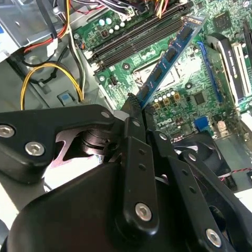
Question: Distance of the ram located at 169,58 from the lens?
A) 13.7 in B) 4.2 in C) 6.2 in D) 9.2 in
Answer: C

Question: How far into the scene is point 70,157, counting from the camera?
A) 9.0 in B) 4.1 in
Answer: B

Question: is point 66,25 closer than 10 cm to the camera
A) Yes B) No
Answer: B

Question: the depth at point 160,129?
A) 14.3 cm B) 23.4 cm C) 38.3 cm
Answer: C

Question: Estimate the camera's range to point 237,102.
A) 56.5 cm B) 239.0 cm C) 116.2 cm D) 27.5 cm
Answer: D

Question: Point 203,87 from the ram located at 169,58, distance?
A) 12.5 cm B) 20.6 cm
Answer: B

